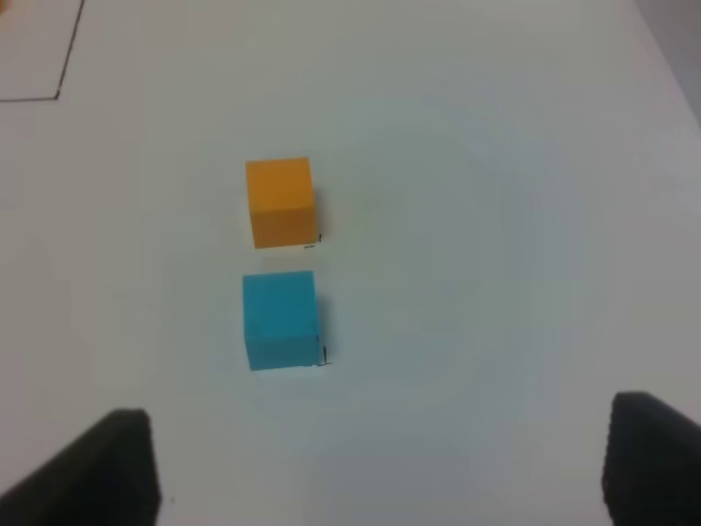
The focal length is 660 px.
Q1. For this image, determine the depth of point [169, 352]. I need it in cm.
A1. Roughly 38.3 cm.

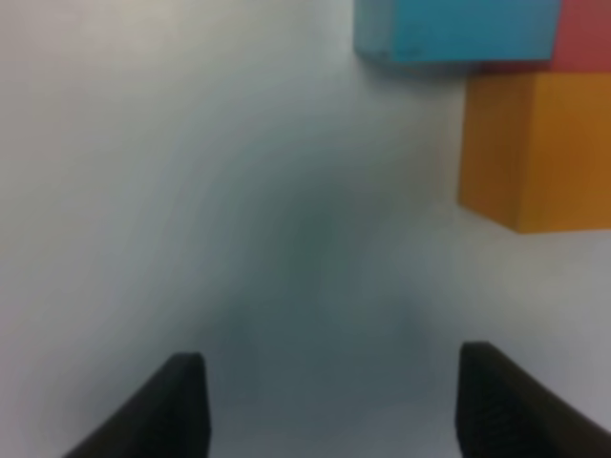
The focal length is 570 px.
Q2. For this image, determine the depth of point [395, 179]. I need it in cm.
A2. Roughly 18.5 cm.

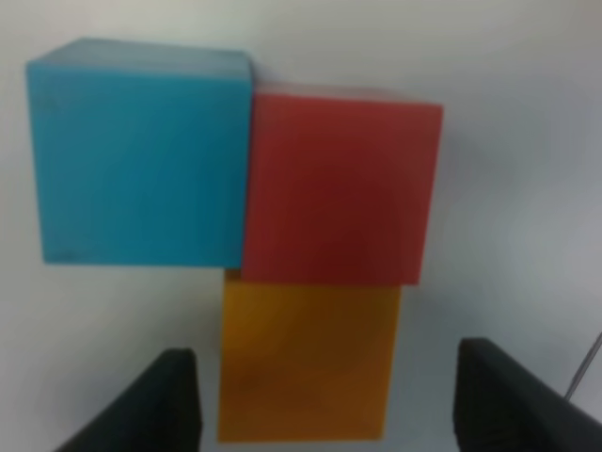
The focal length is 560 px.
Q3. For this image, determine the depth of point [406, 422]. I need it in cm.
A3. Roughly 19.1 cm.

